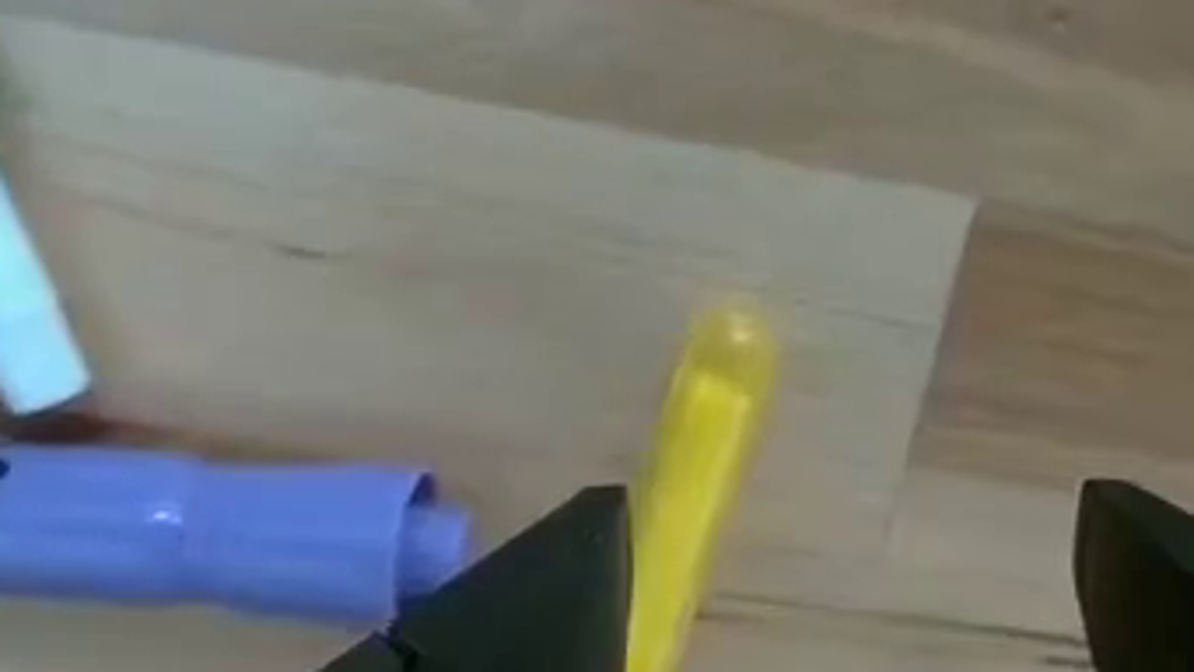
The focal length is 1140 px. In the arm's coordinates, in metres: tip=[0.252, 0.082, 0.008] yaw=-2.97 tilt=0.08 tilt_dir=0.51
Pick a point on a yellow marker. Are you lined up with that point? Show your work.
Yellow marker: at (726, 369)
Where the gripper would land: (865, 426)
Error right in the picture ≈ -0.016 m
Error up in the picture ≈ 0.009 m
Picture right, in the arm's axes = (cos(yaw), sin(yaw)) = (cos(-2.97), sin(-2.97)) = (-0.985, -0.171)
Picture up, in the arm's axes = (-sin(yaw), cos(yaw)) = (0.171, -0.985)
Move = error right · picture right + error up · picture up = -0.016 · (-0.985, -0.171) + 0.009 · (0.171, -0.985) = (0.017, -0.006) m
New position = tip + move = (0.252, 0.082) + (0.017, -0.006) = (0.269, 0.076) m
Length of the move = √(0.017² + (-0.006)²) = 0.018 m
Lined up (within 0.02 m)? 0.018 < 0.02, so yes
